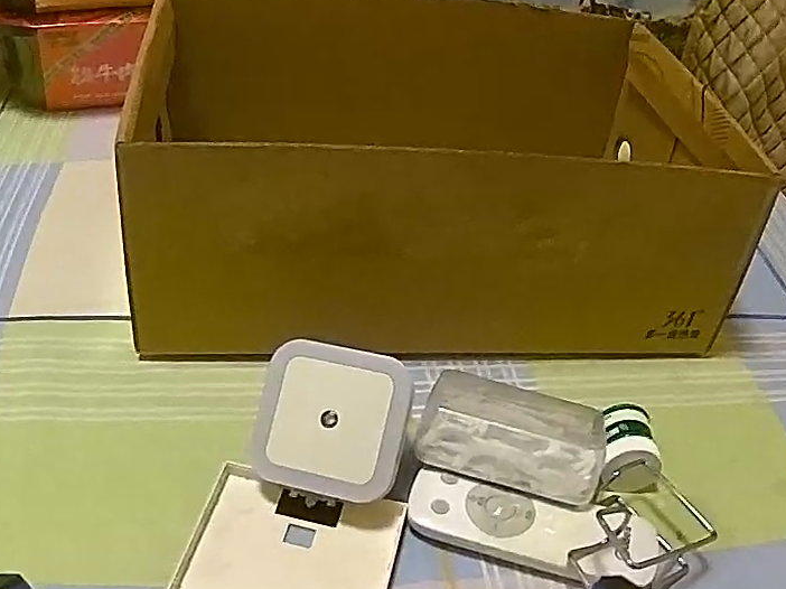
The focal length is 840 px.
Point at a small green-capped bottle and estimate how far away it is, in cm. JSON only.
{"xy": [627, 438], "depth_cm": 38.0}
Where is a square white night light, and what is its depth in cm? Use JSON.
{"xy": [330, 427], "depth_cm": 36.1}
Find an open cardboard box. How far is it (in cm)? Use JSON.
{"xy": [434, 253], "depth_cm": 39.9}
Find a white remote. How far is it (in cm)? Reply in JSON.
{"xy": [490, 516], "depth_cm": 35.9}
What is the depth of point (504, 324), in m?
0.437
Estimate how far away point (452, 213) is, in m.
0.382
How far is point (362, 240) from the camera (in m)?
0.390
